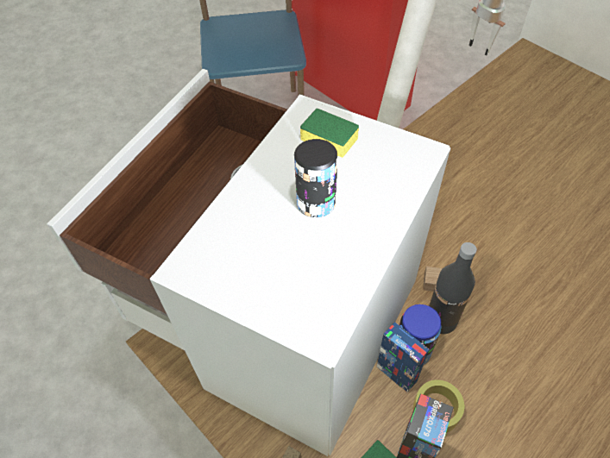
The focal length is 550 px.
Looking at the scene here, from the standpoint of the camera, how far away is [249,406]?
114.0cm

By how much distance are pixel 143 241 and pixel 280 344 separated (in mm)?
428

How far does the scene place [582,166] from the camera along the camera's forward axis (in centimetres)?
158.8

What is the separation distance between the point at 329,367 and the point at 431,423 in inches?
12.99

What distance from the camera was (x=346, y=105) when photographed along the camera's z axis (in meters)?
2.806

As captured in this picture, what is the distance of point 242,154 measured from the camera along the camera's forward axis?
3.959 ft

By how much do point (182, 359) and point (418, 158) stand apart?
704mm

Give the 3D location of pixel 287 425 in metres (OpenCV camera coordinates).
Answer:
(-0.035, 0.395, 1.104)

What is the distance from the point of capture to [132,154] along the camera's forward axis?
1.041m

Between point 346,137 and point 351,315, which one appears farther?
point 346,137

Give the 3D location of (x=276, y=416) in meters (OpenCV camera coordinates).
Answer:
(-0.056, 0.371, 1.091)

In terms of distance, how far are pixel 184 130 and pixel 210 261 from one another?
396 millimetres

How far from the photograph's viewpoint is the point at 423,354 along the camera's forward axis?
107.7cm

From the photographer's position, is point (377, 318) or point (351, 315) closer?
point (351, 315)

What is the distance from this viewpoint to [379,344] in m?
1.170

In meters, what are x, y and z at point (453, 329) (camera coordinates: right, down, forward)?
(0.346, 0.233, 1.279)

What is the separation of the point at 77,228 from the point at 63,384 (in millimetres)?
1266

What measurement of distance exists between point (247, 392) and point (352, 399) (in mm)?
214

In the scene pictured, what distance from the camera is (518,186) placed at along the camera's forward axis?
1.548 metres

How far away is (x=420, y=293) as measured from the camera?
53.26 inches
